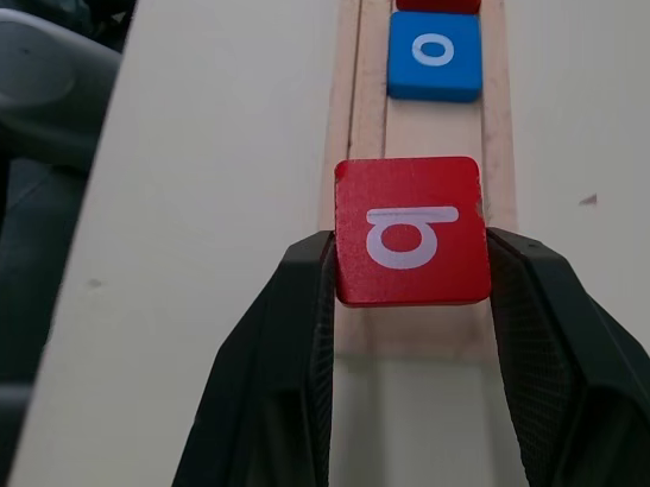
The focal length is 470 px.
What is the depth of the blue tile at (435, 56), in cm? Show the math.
Real size ≈ 3.1 cm
Edges: (388, 54), (481, 59)
Size in pixels = sqrt((481 - 388)^2 + (59 - 54)^2) = 93 px
Depth = focal length * real size / size in pixels = 470 * 3.1 / 93 = 15.7 cm
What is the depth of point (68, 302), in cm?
14.1
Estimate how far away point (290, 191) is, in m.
0.152
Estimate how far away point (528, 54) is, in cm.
16.7
